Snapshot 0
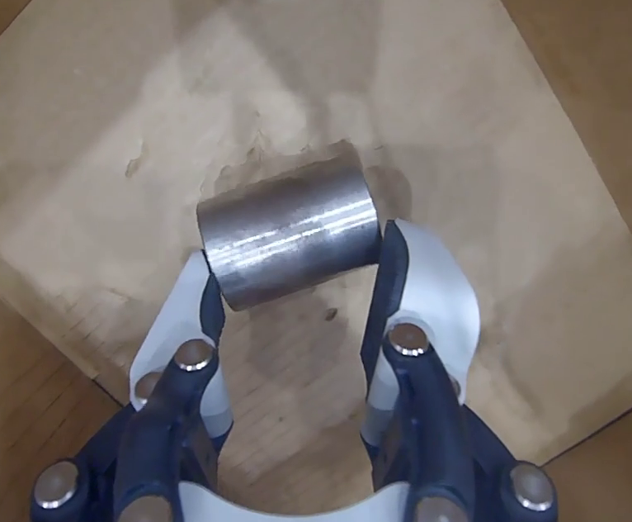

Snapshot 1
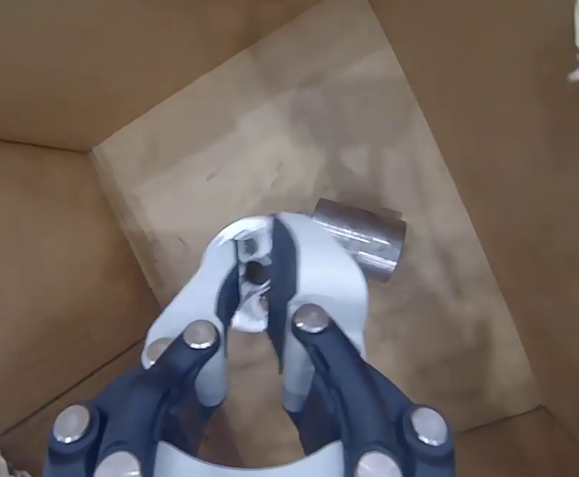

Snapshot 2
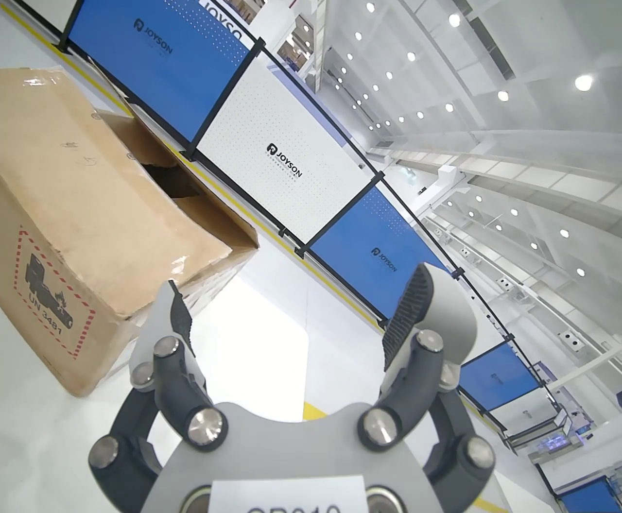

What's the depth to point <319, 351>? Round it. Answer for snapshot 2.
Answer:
65 inches.
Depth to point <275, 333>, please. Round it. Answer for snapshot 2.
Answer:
21 inches.
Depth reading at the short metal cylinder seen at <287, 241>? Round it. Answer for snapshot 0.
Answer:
4 inches.
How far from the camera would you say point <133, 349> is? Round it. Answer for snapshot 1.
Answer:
9 inches.
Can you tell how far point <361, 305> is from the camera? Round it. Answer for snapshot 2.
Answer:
111 inches.
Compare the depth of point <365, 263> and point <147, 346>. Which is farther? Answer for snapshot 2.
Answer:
Point <365, 263>.
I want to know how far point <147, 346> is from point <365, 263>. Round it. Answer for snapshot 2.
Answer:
106 inches.
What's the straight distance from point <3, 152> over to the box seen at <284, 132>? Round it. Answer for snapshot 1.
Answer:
7 inches.
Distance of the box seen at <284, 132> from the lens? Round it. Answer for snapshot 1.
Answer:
9 inches.
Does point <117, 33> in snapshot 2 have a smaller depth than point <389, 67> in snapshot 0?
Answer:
No.
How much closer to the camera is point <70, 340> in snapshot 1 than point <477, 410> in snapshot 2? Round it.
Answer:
123 inches.
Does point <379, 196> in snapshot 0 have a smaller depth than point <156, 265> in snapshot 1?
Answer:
Yes.
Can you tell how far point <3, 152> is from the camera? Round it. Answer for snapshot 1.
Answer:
7 inches.
